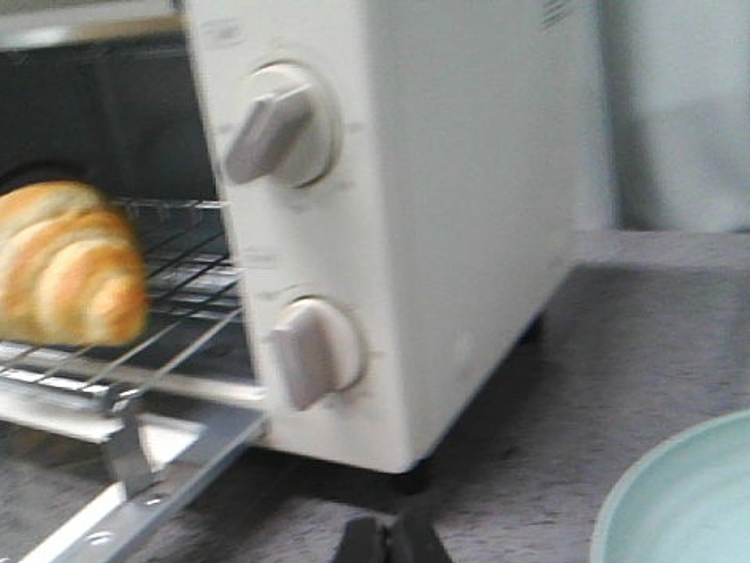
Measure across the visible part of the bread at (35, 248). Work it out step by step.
Actual size ≈ 6.5 cm
Opposite edges: (35, 184), (35, 343)
Size in the image = 343 − 184 = 159 px
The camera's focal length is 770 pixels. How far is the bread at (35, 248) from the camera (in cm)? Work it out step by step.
Depth = focal length × actual size / size in the image = 770 × 6.5 / 159 = 31.5 cm
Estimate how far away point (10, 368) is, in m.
0.364
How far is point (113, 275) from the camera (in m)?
0.297
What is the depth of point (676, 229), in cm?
59.0
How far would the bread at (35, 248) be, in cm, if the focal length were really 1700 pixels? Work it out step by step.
Depth = focal length × actual size / size in the image = 1700 × 6.5 / 159 = 69.5 cm
